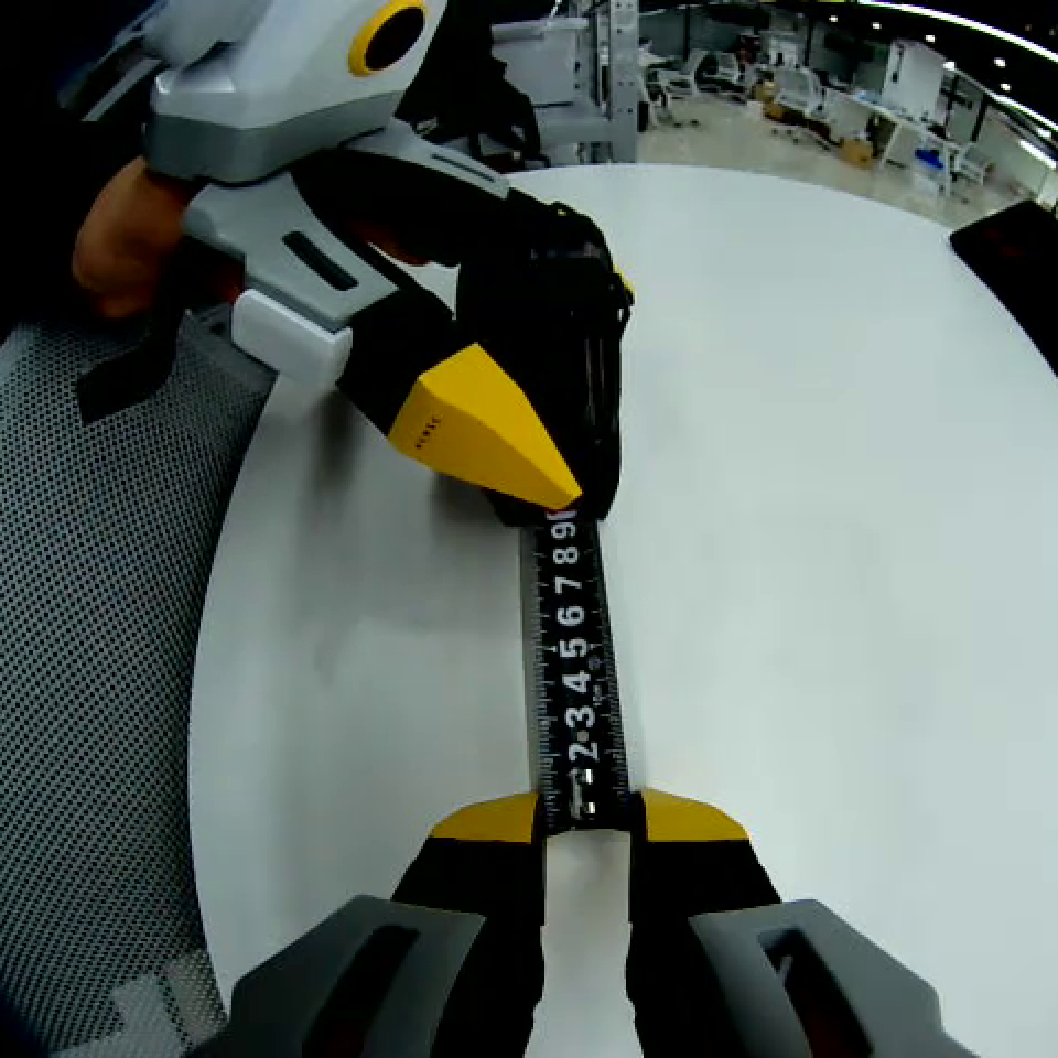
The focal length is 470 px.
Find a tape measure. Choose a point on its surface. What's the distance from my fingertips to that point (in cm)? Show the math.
Where the fingertips would meet: at (603, 773), depth: about 12.5 cm
Tape measure: at (580, 761), depth: about 11.0 cm
Ahead = object depth - fingertip depth = 11.0 - 12.5 = -1.5 cm
Right of the fingertips: about -0.6 cm
Down from the fingertips: about -1.1 cm
Total distance = sqrt(ahead^2 + right^2 + down^2) = sqrt((-1.5)^2 + (-0.6)^2 + (-1.1)^2) = 2.0 cm
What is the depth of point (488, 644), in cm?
14.3
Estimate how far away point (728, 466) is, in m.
0.166
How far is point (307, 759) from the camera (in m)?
0.127
